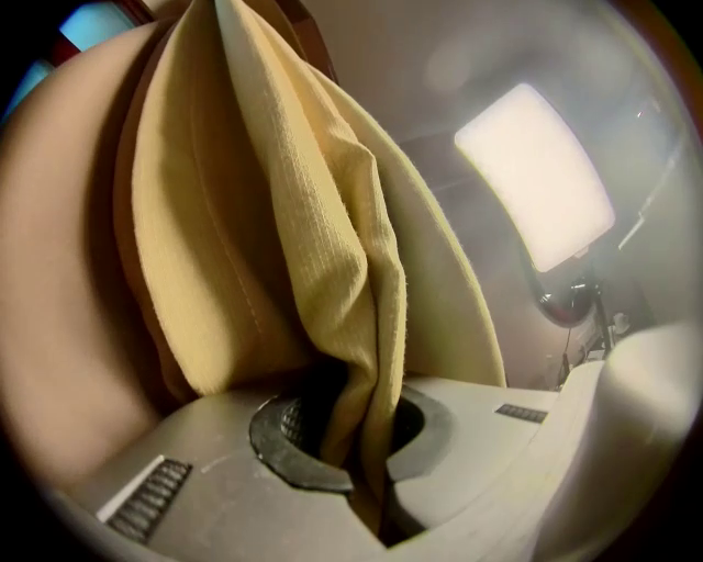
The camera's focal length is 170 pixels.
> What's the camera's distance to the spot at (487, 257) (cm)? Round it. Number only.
31
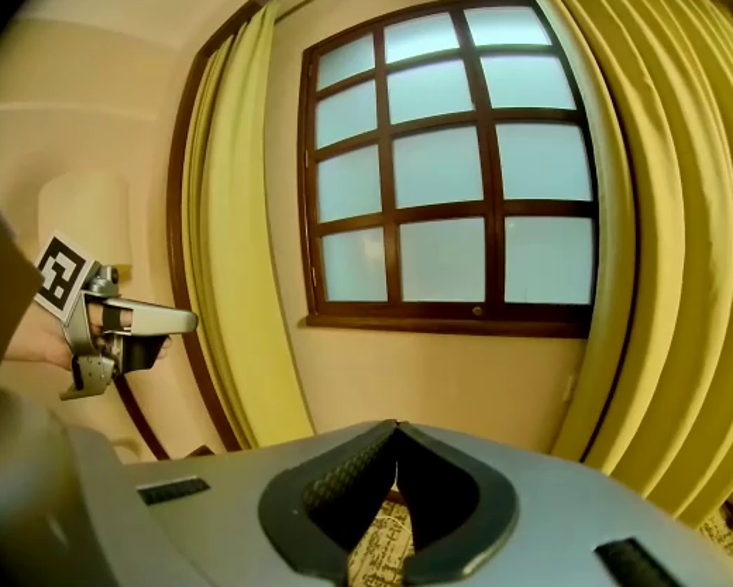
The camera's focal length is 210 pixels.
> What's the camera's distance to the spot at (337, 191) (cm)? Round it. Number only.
66
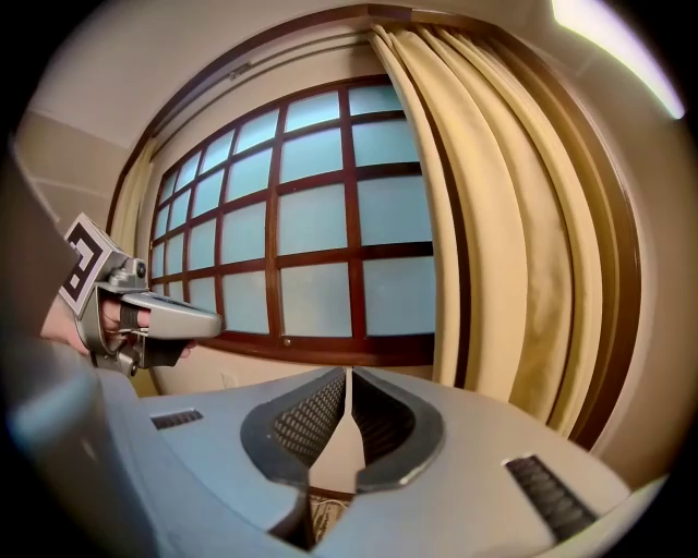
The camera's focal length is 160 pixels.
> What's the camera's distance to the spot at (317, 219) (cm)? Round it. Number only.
50
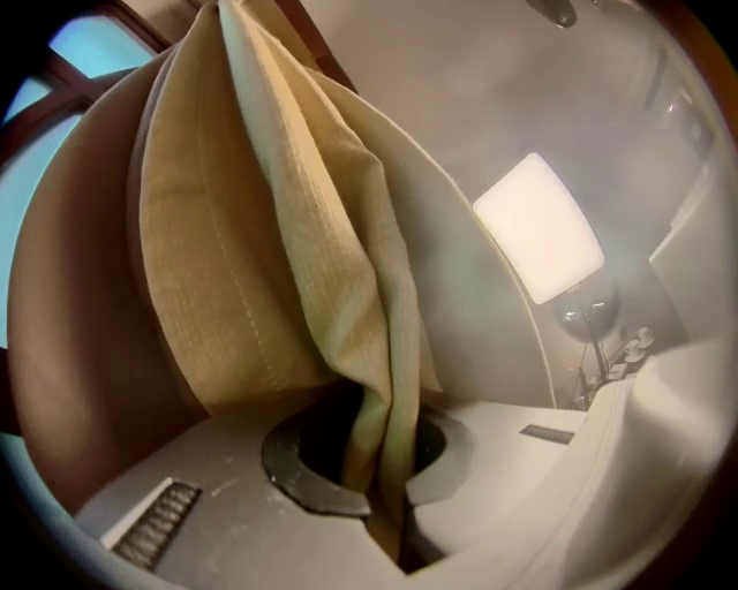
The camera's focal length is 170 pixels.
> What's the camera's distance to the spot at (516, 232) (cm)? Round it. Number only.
42
